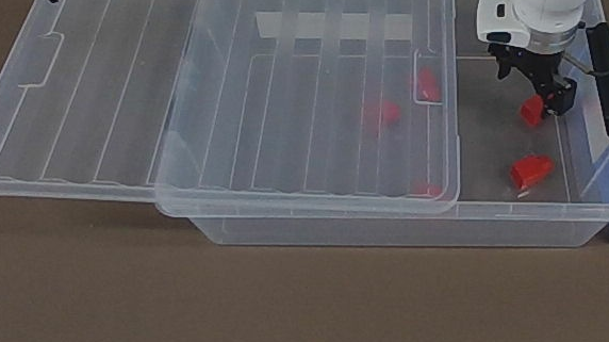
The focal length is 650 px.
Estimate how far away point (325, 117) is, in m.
0.821
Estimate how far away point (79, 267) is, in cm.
88.2
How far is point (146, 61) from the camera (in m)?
0.858
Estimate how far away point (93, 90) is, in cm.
82.5
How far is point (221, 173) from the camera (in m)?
0.770
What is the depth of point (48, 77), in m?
0.843
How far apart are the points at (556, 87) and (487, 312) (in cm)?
31.6
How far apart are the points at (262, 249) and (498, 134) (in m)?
0.391
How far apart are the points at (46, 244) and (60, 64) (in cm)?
25.5
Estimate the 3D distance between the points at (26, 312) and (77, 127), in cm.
26.4
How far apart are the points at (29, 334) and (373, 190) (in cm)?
48.5
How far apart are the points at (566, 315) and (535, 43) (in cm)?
36.1
